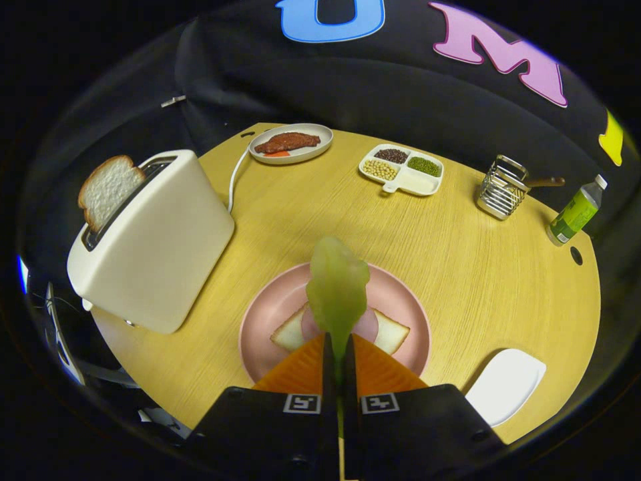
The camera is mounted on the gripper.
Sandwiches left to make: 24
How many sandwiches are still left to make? There are 24 sandwiches left to make.
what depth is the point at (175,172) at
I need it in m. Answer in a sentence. The camera sees the point at (175,172) at a depth of 0.178 metres.
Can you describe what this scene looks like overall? A gripper is holding a green leafy piece above a pink plate with bread on it, on a light wooden table. Around the table are a white toaster, a plate of reddish-brown food, a divided dish, a small wire basket and a green-labelled bottle. Dark fabric with large colourful letters hangs behind the table.
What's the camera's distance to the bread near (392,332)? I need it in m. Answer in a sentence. From the lens, the bread near (392,332) is about 0.197 metres away.
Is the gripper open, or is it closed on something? It is closed on a green leafy piece.
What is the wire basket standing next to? A bottle with a green label
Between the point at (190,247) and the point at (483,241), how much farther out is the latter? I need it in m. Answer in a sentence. Behind the point at (190,247), at a greater camera distance, sits the point at (483,241), by 0.061 metres.
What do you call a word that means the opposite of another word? It is called an antonym.
